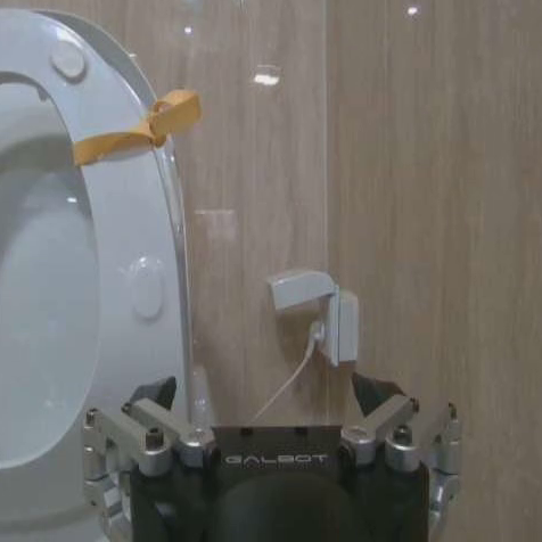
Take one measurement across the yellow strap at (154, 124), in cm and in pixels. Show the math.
Real size ~ 13.3 cm
Edge pixels: (79, 165), (198, 101)
Size in the image = sqrt((198 - 79)**2 + (165 - 101)**2) = 135 px
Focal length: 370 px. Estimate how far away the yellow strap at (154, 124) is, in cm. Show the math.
Distance = focal length * real size / size in the image = 370 * 13.3 / 135 = 36.5 cm
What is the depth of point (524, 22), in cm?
36.1
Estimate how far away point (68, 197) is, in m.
0.470
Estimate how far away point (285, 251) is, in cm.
77.5
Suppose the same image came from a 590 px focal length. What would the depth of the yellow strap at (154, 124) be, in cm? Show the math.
Distance = focal length * real size / size in the image = 590 * 13.3 / 135 = 58.1 cm
